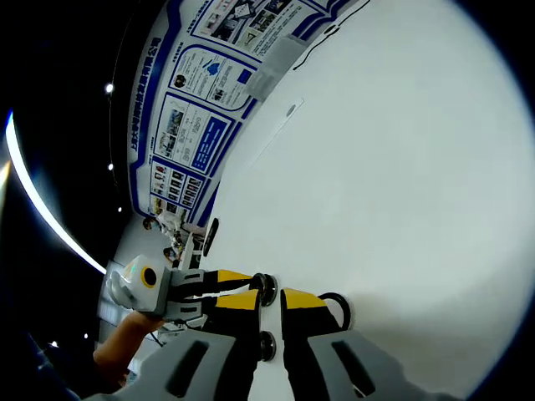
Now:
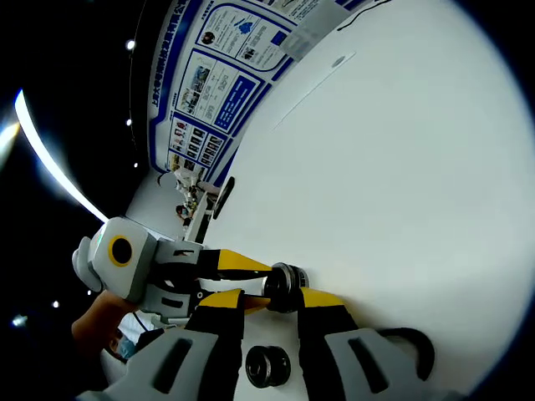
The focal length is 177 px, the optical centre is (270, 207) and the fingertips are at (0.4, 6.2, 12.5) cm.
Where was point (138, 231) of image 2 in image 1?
[159, 264]
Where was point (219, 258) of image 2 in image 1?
[218, 276]
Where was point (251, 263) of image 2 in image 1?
[240, 275]
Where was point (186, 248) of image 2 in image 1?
[193, 273]
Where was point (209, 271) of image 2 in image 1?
[212, 285]
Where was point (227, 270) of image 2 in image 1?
[225, 281]
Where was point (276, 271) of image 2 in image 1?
[256, 279]
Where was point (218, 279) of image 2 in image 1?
[218, 291]
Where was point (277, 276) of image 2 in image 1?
[257, 279]
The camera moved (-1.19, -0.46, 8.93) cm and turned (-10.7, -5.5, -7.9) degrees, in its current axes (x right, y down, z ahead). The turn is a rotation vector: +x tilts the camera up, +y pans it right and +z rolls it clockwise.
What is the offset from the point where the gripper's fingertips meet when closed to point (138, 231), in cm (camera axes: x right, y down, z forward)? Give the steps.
Match in image 1: (159, 264)
Lens distortion: significant, but it mostly cancels in the depth
With the camera's turn undone = (159, 264) rotated by (10.7, 5.5, 7.9) degrees = (181, 214)
Disparity in x = 181 - 138 = 43 px
Pixels from centre = 181 - 270 = -89 px
Depth = (focal length * move right - pixels from centre * move ahead) / disparity = (177 * (-1.19) - (-89) * 8.93) / 43 = (-210.63 - (-794.77)) / 43 = 584.14 / 43 = 13.6 cm
Right of the camera: about -12.9 cm
Down from the camera: about 2.4 cm
Offset = (right, down, depth) - fingertips = (-12.9, 2.4, 13.6) - (0.4, 6.2, 12.5) = (-13.3, -3.8, 1.1) cm
If I closed now, would that point be between the fingertips? no
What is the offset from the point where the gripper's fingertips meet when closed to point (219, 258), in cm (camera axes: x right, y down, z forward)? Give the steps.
Match in image 1: (218, 276)
Lens distortion: too large to triangulate
Estimated depth: about 14.5 cm
Right of the camera: about -4.5 cm
Down from the camera: about 4.5 cm
Offset = (right, down, depth) - fingertips = (-4.5, 4.5, 14.5) - (0.4, 6.2, 12.5) = (-4.9, -1.7, 2.0) cm
If I closed now, would that point be between the fingertips? no
